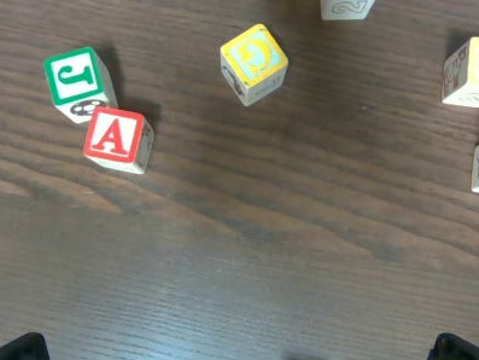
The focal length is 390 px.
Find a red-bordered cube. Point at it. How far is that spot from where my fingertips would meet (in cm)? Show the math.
Where the fingertips would meet: at (232, 357), depth ~ 9.5 cm
Red-bordered cube: at (121, 134), depth ~ 22.3 cm
Ahead = object depth - fingertip depth = 22.3 - 9.5 = 12.8 cm
Right of the fingertips ~ -6.4 cm
Down from the fingertips ~ -8.1 cm
Distance = sqrt(ahead**2 + right**2 + down**2) = sqrt(12.8**2 + (-6.4)**2 + (-8.1)**2) = 16.4 cm
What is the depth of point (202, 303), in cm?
24.6
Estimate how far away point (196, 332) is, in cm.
24.5
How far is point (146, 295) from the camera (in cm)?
24.6
